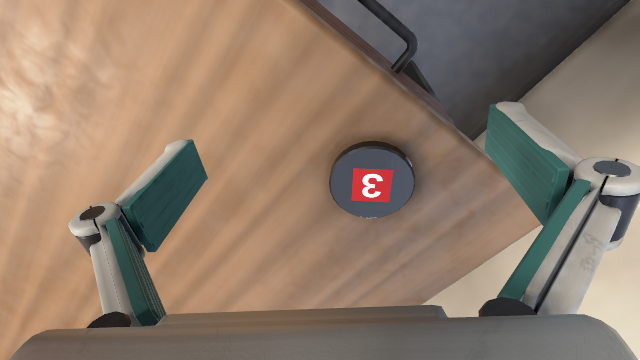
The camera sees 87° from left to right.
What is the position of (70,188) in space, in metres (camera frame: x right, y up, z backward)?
(-0.302, -0.010, -0.410)

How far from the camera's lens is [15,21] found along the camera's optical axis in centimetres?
31.0

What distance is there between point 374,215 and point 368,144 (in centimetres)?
8.5

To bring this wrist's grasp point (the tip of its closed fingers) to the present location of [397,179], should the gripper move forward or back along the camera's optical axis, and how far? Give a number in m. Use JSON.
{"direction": "forward", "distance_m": 0.176}

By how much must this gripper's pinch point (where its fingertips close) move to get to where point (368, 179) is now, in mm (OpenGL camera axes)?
(43, -18, -178)

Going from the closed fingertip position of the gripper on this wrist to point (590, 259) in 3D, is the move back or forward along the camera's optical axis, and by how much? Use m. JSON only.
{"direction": "back", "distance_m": 0.088}

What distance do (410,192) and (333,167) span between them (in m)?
0.09

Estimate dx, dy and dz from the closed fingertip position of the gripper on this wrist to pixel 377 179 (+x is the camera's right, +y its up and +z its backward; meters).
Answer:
(0.052, -0.018, -0.177)

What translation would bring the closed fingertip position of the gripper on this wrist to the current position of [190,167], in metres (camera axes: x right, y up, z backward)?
(-0.072, -0.012, 0.002)

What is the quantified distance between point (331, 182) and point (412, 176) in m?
0.08

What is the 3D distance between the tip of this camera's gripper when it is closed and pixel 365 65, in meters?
0.16

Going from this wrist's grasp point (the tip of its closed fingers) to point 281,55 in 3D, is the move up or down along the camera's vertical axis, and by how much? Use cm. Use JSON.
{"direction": "up", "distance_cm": 9.5}

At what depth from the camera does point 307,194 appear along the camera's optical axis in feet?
1.27

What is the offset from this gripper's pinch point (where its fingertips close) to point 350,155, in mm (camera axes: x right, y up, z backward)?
(23, 6, -166)

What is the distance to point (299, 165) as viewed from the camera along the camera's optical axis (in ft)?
1.20

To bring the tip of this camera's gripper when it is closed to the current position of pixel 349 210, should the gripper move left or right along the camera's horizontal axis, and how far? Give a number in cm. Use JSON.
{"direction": "right", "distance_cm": 2.5}

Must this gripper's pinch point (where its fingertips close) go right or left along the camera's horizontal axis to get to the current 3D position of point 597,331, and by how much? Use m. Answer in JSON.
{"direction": "right", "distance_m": 0.030}

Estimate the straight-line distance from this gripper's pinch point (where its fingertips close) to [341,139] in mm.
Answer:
177

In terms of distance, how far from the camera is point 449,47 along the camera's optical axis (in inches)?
38.58

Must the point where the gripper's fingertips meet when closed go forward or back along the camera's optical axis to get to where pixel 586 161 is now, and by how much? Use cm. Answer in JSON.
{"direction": "back", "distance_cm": 6.7}
